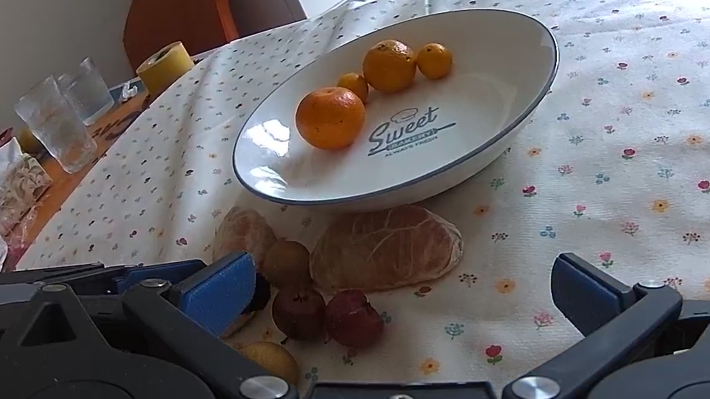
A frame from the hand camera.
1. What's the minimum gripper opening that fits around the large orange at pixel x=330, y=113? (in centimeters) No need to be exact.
4 centimeters wide.
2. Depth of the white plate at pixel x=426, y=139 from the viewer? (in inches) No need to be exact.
Estimated at 11 inches.
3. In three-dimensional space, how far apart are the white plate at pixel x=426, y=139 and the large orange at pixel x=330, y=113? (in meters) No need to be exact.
Somewhere around 0.06 meters.
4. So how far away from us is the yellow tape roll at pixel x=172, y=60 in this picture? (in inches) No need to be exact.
23 inches.
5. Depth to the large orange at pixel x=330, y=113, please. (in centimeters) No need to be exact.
Somewhere near 28 centimeters.
